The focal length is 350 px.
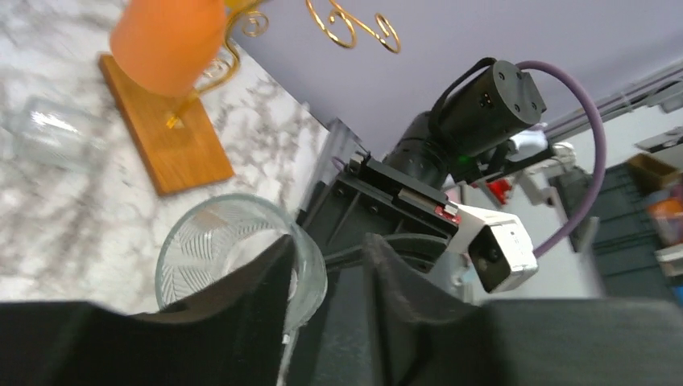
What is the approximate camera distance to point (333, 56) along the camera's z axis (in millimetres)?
742

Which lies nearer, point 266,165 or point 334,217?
point 334,217

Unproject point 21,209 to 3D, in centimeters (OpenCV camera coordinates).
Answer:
(-34.1, 1.3, 36.3)

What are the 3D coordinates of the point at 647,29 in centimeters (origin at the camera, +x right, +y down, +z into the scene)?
(51.8, -28.7, 59.0)

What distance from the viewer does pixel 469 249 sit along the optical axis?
27.6 centimetres

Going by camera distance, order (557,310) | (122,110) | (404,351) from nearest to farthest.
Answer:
(557,310)
(404,351)
(122,110)

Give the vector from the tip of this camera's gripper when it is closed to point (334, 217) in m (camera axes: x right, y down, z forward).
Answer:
(0.000, -0.003, 0.117)

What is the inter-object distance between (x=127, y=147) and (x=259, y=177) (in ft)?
0.687

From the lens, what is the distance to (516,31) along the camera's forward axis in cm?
63.4

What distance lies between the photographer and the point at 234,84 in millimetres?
659

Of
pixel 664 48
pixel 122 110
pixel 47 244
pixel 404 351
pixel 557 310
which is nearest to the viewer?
pixel 557 310

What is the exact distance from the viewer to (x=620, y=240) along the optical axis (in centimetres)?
209.3

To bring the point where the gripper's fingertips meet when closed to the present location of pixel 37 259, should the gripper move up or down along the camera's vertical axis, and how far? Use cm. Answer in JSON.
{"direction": "down", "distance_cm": 4.6}

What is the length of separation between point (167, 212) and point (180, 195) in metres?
0.034

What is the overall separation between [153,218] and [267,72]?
46.9 centimetres

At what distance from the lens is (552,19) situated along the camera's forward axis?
608 mm

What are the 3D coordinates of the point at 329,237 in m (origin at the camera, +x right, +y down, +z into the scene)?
(-0.011, 0.030, 0.259)

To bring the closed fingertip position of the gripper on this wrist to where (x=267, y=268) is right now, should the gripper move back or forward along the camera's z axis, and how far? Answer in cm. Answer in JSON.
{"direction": "back", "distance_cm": 4.7}

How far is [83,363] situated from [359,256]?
232 mm

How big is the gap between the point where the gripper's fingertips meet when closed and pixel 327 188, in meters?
0.126

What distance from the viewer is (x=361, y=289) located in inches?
27.40

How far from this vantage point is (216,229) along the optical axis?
0.555 feet

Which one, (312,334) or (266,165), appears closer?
(312,334)

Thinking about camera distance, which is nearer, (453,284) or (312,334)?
(312,334)

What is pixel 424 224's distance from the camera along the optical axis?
257 mm

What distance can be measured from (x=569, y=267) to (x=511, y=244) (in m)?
2.194

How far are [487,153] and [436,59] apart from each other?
17.02 inches
